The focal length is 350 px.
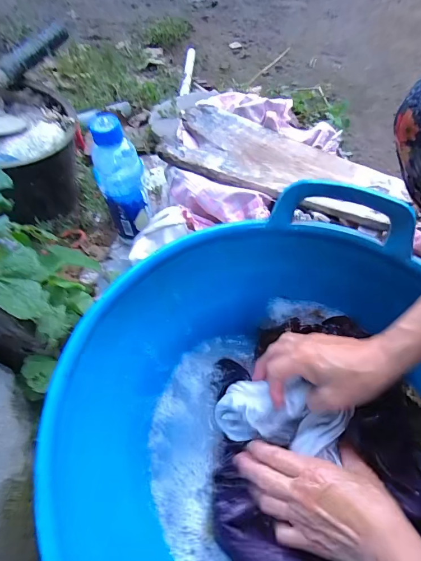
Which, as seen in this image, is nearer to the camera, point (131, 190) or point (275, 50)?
point (131, 190)

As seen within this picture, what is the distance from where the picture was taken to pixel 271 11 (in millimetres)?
1284

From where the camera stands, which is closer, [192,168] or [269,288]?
[269,288]

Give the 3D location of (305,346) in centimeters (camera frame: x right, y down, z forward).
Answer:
(8.9, 6.2, 32.6)

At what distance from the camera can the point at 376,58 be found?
102.5 cm

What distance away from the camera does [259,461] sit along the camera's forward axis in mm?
339

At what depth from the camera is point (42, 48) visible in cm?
59.9

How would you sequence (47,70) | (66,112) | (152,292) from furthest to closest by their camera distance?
(47,70) > (66,112) > (152,292)

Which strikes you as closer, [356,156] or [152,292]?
[152,292]

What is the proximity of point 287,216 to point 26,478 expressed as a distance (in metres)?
0.386

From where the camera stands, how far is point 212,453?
0.379 meters

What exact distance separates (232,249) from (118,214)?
245 mm

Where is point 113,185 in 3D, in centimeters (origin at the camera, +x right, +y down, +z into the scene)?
(-13.8, -13.4, 49.7)

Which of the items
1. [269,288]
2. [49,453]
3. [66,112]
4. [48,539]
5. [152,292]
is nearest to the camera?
[48,539]

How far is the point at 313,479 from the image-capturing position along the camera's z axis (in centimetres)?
29.9

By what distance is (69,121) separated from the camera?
0.555 m

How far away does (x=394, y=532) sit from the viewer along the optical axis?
24.7 centimetres

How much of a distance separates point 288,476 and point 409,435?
135 millimetres

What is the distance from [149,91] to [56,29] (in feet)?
1.095

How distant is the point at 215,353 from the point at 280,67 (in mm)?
998

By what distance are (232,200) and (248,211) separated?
0.029 metres

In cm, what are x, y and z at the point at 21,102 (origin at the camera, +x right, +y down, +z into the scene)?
(-31.9, -30.1, 59.2)

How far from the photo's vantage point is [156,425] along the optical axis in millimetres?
410
